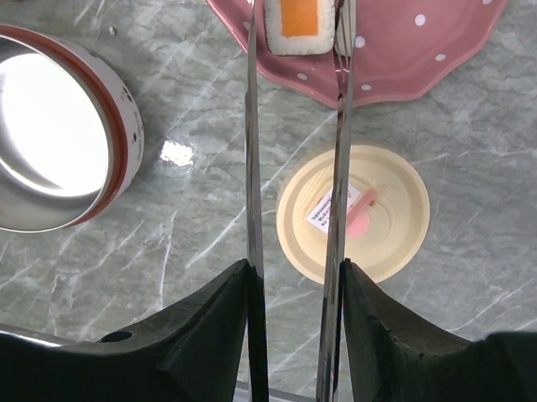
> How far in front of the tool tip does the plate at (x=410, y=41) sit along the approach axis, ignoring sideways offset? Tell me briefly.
The plate at (x=410, y=41): 6.5 inches.
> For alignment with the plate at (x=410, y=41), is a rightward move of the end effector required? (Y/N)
Y
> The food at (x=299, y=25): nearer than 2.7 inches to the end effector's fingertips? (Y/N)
N
